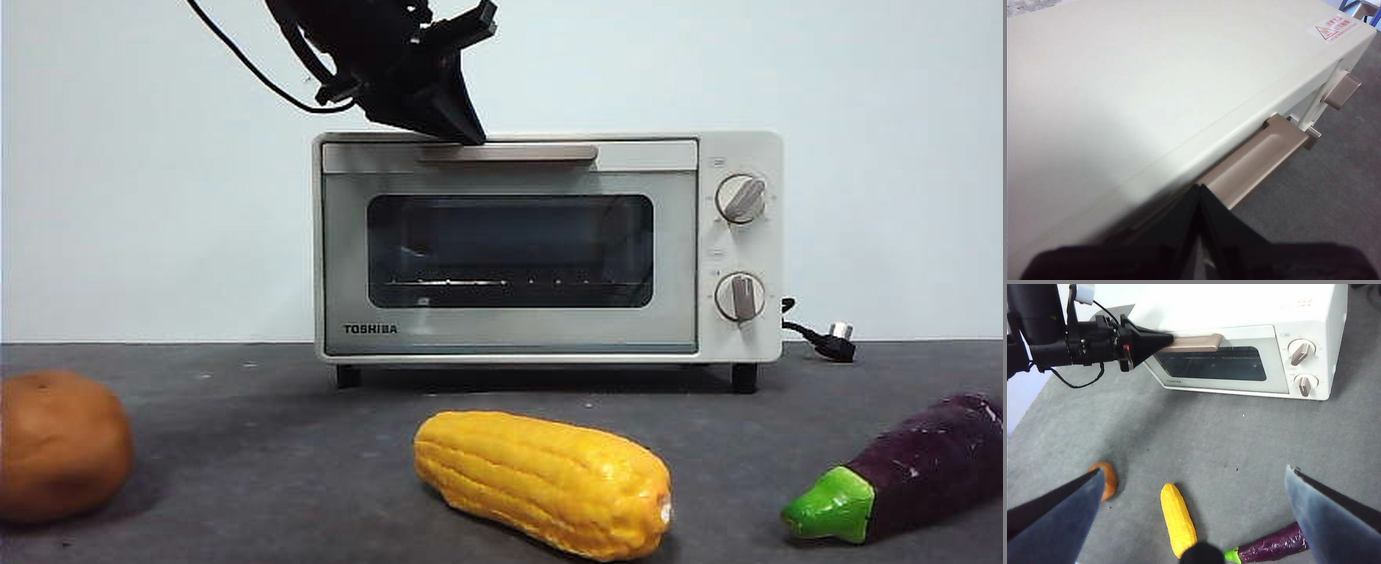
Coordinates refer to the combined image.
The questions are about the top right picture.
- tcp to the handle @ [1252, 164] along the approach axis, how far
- 32 millimeters
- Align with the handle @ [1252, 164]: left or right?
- right
